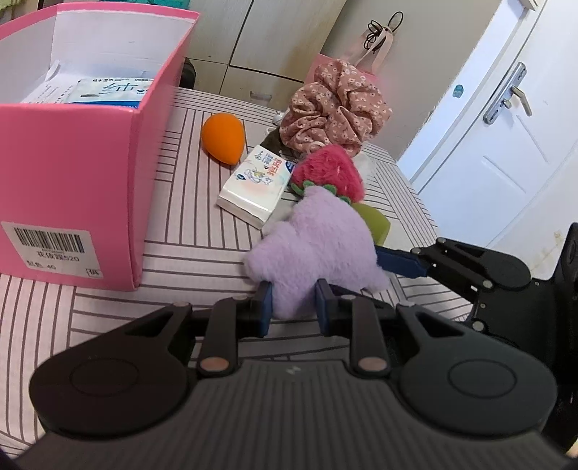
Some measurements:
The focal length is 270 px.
<question>If I'm looking into the lens and want the purple plush at (326, 240) moved next to the orange sponge at (221, 132), do I move it to my right or left?
Options: left | right</question>
<answer>right</answer>
<question>If I poke the left side of the purple plush at (326, 240), as seen in the image, does it move closer to the orange sponge at (221, 132)?
Options: yes | no</question>
<answer>no</answer>
